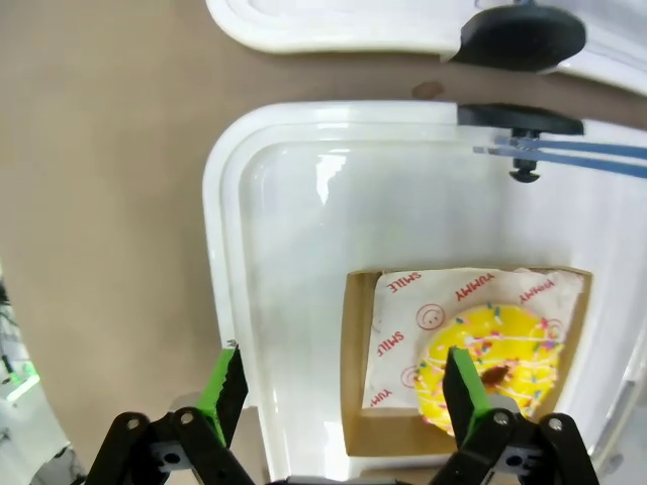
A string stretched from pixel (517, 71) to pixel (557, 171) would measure 63 mm.
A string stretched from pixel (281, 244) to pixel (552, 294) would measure 165 mm.
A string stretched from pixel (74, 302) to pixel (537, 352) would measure 324 mm.
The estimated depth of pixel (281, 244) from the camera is 205 mm.
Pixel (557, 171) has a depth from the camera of 181 mm.
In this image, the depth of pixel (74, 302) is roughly 240 mm.
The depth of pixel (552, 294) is 191 mm.
